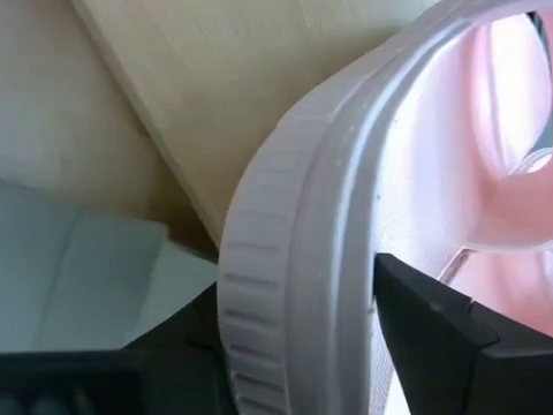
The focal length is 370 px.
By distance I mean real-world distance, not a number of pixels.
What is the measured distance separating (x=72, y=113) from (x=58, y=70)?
16 mm

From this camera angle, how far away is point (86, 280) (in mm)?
106

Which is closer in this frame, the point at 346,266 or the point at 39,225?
the point at 346,266

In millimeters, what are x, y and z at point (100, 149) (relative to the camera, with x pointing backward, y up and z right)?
(-152, 23, -70)

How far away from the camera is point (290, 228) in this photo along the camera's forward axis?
0.081 m

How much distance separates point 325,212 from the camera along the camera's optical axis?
0.266 ft

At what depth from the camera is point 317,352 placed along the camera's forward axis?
0.076 m

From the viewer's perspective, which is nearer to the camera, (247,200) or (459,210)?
(247,200)

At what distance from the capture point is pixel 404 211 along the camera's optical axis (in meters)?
0.155

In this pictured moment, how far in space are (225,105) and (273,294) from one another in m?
0.087

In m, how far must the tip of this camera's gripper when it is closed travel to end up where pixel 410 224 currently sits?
0.066

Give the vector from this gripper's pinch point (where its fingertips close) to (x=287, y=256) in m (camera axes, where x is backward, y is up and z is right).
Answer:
(0.029, 0.007, -0.013)

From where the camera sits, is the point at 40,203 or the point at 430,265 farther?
the point at 430,265

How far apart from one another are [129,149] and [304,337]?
0.114 meters

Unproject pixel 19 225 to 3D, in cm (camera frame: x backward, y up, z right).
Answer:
(-11.2, -0.5, -7.5)

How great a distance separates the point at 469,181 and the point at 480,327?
150 millimetres

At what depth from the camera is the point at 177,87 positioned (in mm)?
133

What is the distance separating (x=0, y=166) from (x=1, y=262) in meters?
0.052

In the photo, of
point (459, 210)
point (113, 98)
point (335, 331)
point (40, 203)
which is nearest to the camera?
point (335, 331)

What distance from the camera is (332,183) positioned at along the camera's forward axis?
3.28 inches

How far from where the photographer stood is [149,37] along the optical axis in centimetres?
12.8

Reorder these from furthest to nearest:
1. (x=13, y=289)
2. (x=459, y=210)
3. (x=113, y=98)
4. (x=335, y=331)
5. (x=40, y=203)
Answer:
1. (x=459, y=210)
2. (x=113, y=98)
3. (x=40, y=203)
4. (x=13, y=289)
5. (x=335, y=331)

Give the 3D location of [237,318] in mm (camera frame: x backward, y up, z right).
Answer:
(-73, -22, -7)

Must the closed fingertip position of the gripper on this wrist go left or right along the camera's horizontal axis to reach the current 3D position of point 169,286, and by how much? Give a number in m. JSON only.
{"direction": "left", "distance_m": 0.049}

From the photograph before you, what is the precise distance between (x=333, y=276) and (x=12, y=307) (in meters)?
0.081

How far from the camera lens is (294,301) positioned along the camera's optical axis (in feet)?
0.253

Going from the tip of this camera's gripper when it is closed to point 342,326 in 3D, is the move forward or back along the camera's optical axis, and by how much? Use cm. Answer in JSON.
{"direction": "back", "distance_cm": 3.1}
